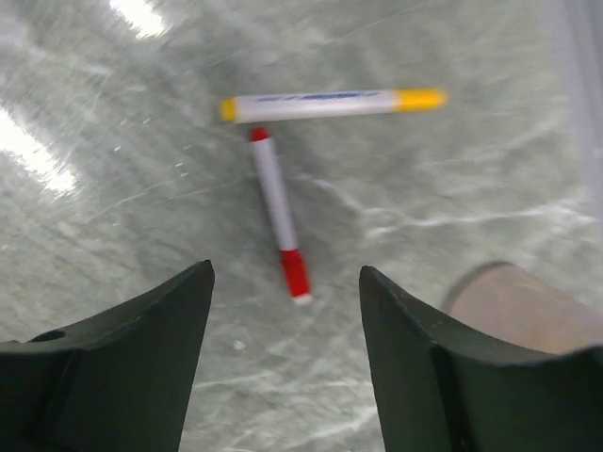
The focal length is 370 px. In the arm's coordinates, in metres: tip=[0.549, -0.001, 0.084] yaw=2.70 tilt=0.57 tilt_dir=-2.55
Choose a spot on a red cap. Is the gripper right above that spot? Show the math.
Red cap: pixel (295, 273)
Where the gripper would land: (251, 212)
Offset right in the image ≈ 0.024 m
Offset up in the image ≈ -0.039 m
Image right, in the arm's axes = (cos(yaw), sin(yaw)) = (cos(2.70), sin(2.70)) = (-0.904, 0.427)
Image up, in the arm's axes = (-sin(yaw), cos(yaw)) = (-0.427, -0.904)
Move = offset right × image right + offset up × image up = 0.024 × (-0.904, 0.427) + (-0.039) × (-0.427, -0.904) = (-0.005, 0.046) m
Target = tip + move = (0.549, -0.001) + (-0.005, 0.046) = (0.544, 0.045) m
Length of the move = √((-0.005)² + 0.046²) = 0.046 m
Lined up (within 0.02 m)? 0.046 ≥ 0.02, so no
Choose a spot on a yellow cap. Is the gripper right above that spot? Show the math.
Yellow cap: pixel (419, 99)
Where the gripper would land: (251, 212)
Offset right in the image ≈ 0.095 m
Offset up in the image ≈ 0.061 m
Image right, in the arm's axes = (cos(yaw), sin(yaw)) = (cos(2.70), sin(2.70)) = (-0.904, 0.427)
Image up, in the arm's axes = (-sin(yaw), cos(yaw)) = (-0.427, -0.904)
Move = offset right × image right + offset up × image up = 0.095 × (-0.904, 0.427) + 0.061 × (-0.427, -0.904) = (-0.112, -0.015) m
Target = tip + move = (0.549, -0.001) + (-0.112, -0.015) = (0.437, -0.016) m
Length of the move = √((-0.112)² + (-0.015)²) = 0.113 m
Lined up (within 0.02 m)? 0.113 ≥ 0.02, so no
